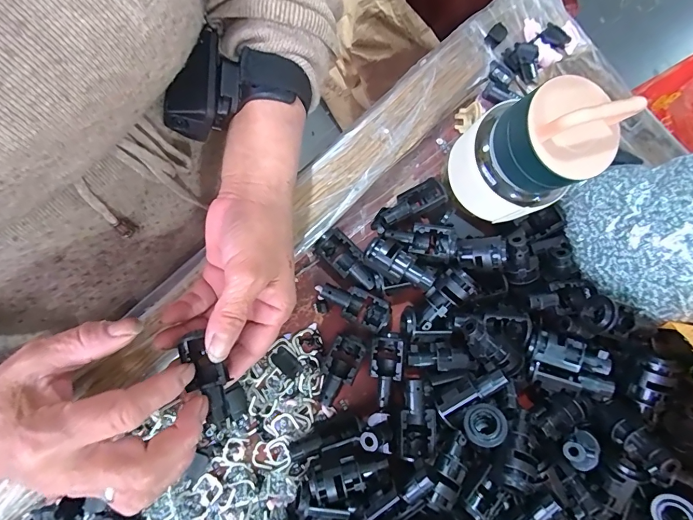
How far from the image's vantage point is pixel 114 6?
165 millimetres

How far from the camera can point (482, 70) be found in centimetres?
32.5

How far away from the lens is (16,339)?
0.294 meters

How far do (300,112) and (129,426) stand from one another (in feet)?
0.666

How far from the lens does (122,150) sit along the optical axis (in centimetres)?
23.0

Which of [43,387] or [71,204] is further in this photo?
[71,204]

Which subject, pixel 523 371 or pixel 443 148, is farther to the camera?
pixel 443 148

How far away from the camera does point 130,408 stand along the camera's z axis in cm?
18.5

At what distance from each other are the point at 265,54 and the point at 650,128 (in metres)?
0.312

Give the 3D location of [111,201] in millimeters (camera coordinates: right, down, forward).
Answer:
(-147, -37, 241)

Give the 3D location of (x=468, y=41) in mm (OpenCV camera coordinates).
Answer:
(103, -184, 327)

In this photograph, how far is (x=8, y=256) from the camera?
8.87 inches

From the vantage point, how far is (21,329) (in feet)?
0.933

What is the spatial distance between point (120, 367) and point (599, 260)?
34.7 centimetres

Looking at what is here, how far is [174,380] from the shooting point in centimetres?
20.3

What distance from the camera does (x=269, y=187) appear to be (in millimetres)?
232

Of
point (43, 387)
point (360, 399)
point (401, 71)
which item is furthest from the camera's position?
point (401, 71)

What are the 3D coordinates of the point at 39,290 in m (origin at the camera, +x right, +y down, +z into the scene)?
(-0.203, 0.020, 0.255)

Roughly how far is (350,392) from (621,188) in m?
0.245

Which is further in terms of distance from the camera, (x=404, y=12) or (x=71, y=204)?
(x=404, y=12)

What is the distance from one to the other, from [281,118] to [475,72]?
0.183 meters

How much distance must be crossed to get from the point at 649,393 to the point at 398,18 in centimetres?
51.4

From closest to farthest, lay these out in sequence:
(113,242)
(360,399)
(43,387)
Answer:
1. (43,387)
2. (113,242)
3. (360,399)
